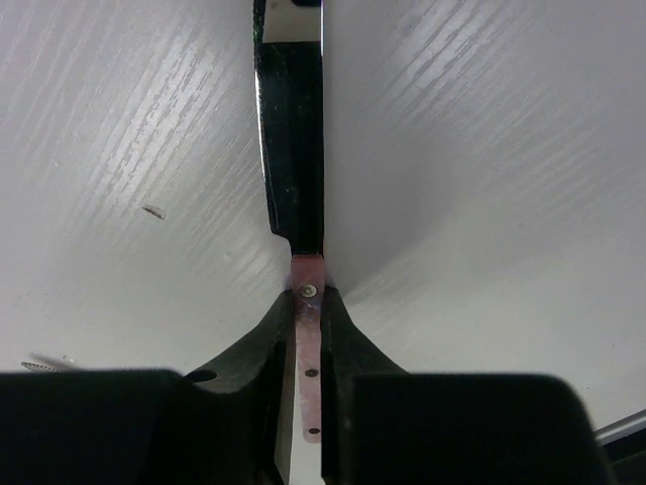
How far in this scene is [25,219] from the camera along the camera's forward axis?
12.7cm

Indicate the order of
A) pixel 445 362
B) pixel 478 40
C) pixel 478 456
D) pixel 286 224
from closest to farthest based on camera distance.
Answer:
pixel 478 456 < pixel 478 40 < pixel 286 224 < pixel 445 362

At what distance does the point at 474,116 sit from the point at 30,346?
0.619ft

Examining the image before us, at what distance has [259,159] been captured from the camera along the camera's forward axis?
11.5 centimetres

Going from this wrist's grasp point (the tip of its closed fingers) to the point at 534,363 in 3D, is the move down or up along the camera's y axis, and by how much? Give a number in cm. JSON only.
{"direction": "down", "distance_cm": 3.2}

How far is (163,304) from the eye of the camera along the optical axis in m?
0.150

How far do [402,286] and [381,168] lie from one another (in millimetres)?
48

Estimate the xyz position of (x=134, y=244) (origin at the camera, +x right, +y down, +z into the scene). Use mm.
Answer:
(-64, 0, 133)

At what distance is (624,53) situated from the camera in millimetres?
98

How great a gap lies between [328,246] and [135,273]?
0.227ft

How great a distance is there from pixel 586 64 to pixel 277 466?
0.382ft

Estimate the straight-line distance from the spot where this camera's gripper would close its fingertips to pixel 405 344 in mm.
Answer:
46

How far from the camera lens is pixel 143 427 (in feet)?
0.105

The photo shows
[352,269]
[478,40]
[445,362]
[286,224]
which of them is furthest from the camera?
[445,362]

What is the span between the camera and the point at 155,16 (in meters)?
0.093

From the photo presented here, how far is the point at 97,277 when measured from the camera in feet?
0.465

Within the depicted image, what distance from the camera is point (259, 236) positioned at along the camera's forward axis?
0.430ft

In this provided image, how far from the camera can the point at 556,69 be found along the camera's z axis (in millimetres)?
100

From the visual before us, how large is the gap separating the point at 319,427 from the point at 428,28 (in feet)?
0.296

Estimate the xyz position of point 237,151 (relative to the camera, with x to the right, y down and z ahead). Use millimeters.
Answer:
(-25, -27, 113)

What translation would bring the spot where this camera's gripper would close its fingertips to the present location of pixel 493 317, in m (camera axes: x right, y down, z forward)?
(0.071, 0.009, 0.006)

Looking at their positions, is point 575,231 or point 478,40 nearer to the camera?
point 478,40

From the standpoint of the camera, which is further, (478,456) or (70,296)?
(70,296)

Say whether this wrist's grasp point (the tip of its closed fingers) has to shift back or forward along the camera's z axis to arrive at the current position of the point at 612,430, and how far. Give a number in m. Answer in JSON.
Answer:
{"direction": "forward", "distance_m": 0.060}

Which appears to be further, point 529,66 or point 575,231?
point 575,231

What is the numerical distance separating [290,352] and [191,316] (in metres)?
0.079

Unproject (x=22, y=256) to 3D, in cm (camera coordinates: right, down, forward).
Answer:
(-10.4, 0.4, 13.6)
